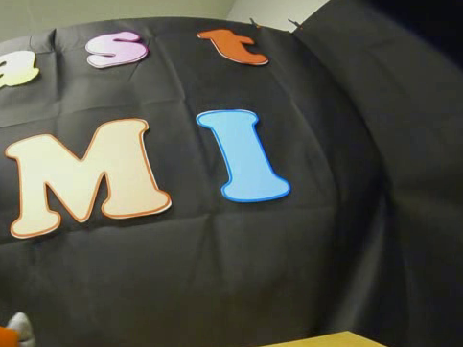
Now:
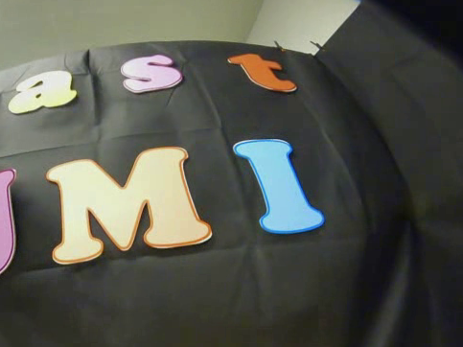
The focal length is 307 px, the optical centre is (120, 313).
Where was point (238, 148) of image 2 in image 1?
[201, 118]
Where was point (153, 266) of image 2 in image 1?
[112, 237]
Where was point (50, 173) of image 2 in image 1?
[9, 149]
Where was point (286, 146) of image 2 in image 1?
[252, 116]
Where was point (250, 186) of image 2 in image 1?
[213, 155]
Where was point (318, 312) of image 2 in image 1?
[285, 283]
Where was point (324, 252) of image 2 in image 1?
[291, 221]
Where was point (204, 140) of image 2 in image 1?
[167, 111]
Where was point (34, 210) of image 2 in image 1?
out of view
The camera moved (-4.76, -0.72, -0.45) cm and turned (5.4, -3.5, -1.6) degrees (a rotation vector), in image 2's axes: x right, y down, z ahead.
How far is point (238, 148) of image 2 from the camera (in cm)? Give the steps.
Match in image 1: (201, 118)
Lens distortion: too large to triangulate
Depth ≈ 61.2 cm
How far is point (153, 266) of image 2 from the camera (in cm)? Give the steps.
Match in image 1: (112, 237)
Lens distortion: too large to triangulate
Depth ≈ 66.3 cm
